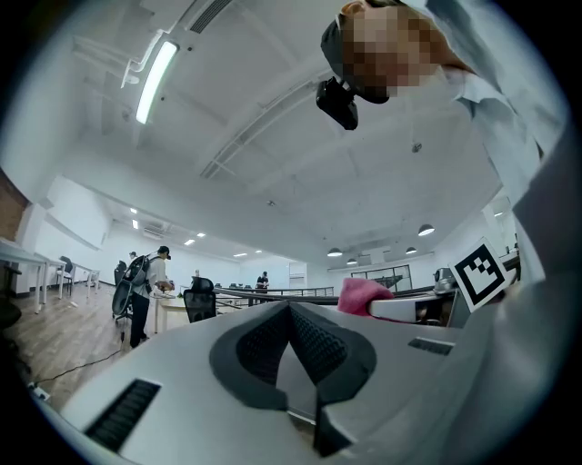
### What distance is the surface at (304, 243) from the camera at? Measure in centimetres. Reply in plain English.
In this image, the depth of the surface at (304, 243) is roughly 575.7 cm.

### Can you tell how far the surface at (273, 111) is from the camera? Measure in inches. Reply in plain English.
The surface at (273, 111) is at a depth of 66.8 in.

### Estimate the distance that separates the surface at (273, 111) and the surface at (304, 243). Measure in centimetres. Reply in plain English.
The straight-line distance between the surface at (273, 111) and the surface at (304, 243) is 476.2 cm.

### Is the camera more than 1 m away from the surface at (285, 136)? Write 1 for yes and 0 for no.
1

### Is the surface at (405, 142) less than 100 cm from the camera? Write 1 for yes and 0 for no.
0

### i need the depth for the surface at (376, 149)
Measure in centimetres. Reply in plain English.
Along the camera's viewing axis, the surface at (376, 149) is 236.4 cm out.

